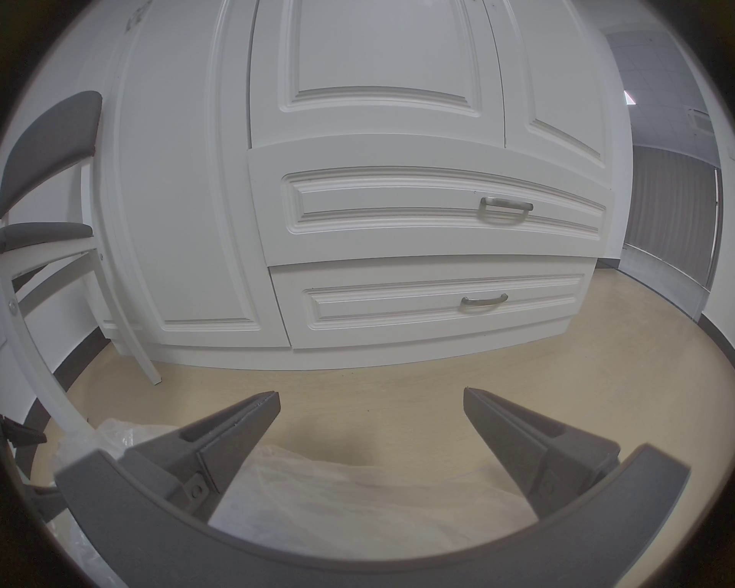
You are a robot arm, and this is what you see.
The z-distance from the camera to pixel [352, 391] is 388 millimetres.
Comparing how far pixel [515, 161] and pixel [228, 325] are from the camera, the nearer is pixel [515, 161].
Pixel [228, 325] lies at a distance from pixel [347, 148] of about 393 millimetres.
